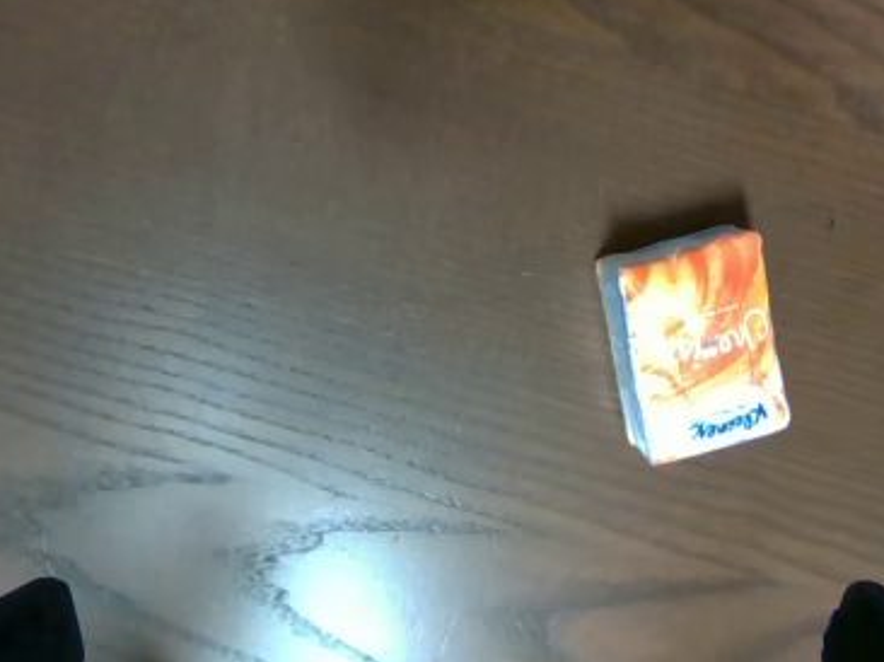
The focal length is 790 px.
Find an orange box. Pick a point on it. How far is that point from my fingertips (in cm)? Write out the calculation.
Where the fingertips would meet: at (441, 625), depth: about 9.5 cm
Orange box: at (682, 288), depth: about 26.1 cm
Ahead = object depth - fingertip depth = 26.1 - 9.5 = 16.6 cm
Right of the fingertips: about 7.8 cm
Down from the fingertips: about -5.3 cm
Straight-line distance = sqrt(ahead^2 + right^2 + down^2) = sqrt(16.6^2 + 7.8^2 + (-5.3)^2) = 19.1 cm
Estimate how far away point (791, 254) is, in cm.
29.2
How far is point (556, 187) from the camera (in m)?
0.28
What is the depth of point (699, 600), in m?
0.32
